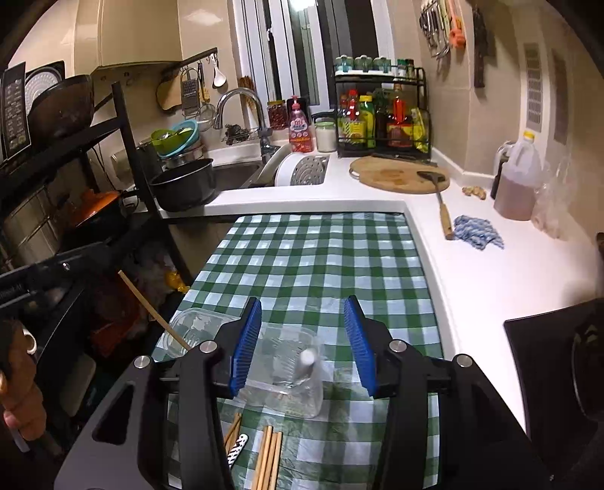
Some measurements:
Question: depth of the spot at (271, 137)
I need it in cm. Tell me briefly.
Answer: 101.7 centimetres from the camera.

Question: Let me know whether the spot at (190, 205) is farther from the camera than 30 centimetres. Write 1 for yes and 0 for no.
Answer: 1

Question: Let me check the distance from the spot at (271, 137) to the spot at (190, 205). I need it in cm. Tell me briefly.
Answer: Estimated: 57.3 centimetres.

